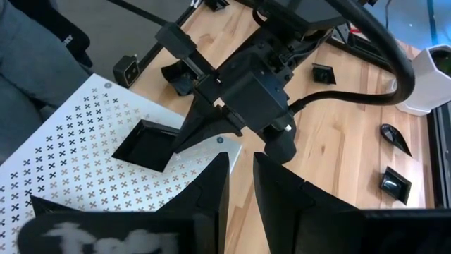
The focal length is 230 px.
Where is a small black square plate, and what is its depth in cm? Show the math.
Location: (144, 150)
Opposite edges: (139, 165), (152, 122)
Span in the image = √((152 − 139)² + (165 − 122)²) = 45 px
True span ≈ 5.4 cm
Distance = focal length × true span / span in the image = 230 × 5.4 / 45 = 27.6 cm
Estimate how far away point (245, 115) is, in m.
0.18
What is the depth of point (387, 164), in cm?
53.6
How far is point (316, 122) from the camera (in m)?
0.55
